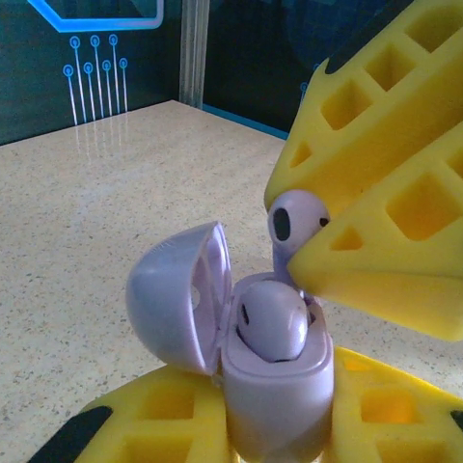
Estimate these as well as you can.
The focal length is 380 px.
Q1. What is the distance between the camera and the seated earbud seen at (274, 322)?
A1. 2.5 in

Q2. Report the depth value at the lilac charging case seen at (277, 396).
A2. 2.3 in

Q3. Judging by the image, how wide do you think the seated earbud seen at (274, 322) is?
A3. 0.5 in

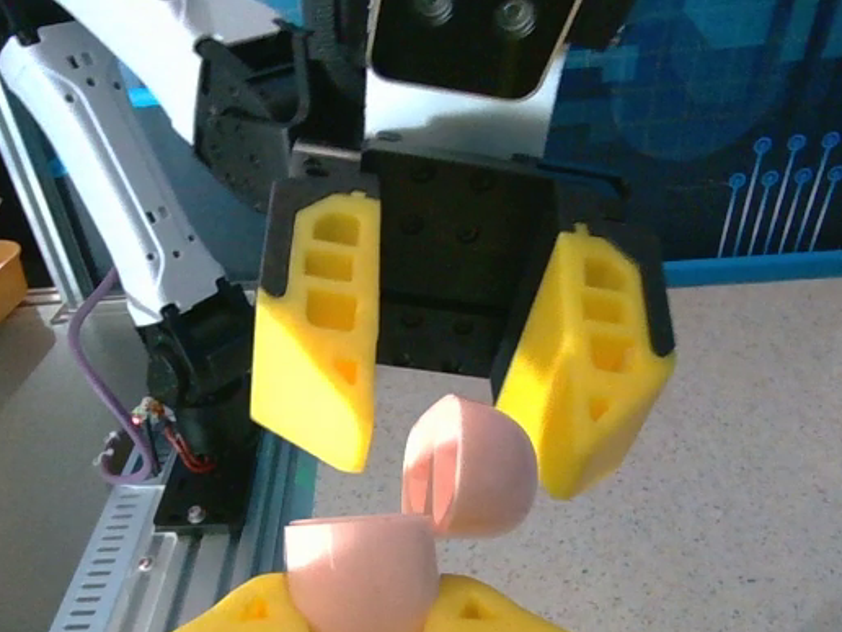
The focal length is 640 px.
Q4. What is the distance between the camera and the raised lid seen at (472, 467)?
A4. 3.8 in

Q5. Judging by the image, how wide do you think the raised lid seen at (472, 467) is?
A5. 0.9 in

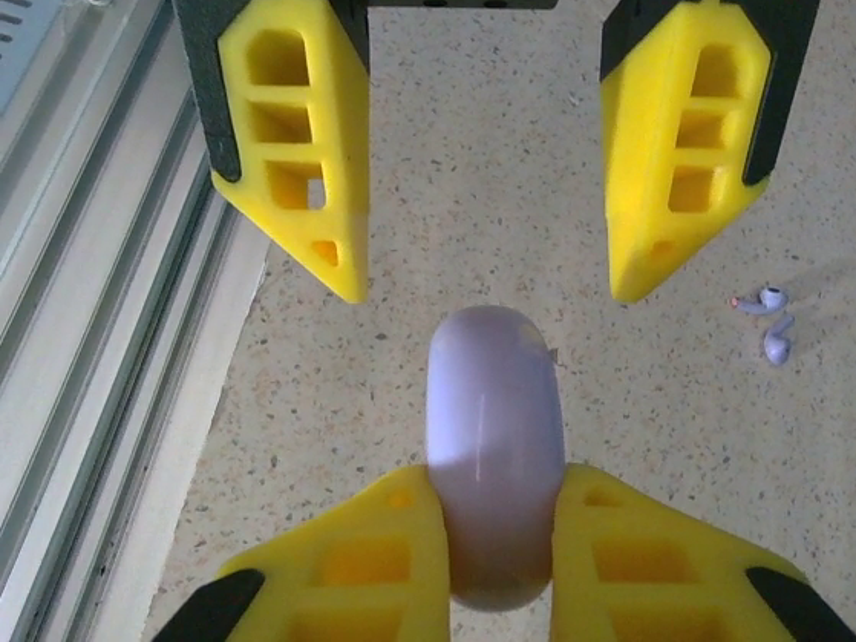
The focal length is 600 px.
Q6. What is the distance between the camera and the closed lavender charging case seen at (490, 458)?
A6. 3.1 in

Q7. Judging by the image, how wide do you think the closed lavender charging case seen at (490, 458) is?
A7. 0.8 in

